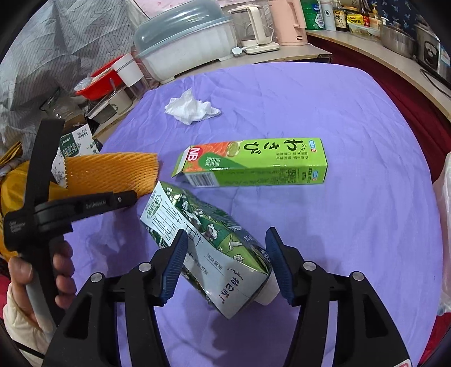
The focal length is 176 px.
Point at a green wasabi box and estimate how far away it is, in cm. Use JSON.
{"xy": [253, 164], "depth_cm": 16.2}
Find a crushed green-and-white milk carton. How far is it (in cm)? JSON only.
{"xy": [209, 248], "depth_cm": 11.3}
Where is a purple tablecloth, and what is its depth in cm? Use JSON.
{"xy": [338, 118], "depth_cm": 20.0}
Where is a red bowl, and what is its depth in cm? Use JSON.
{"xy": [98, 81], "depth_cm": 44.2}
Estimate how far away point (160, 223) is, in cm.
13.9
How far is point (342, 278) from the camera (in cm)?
6.7
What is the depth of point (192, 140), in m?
0.25
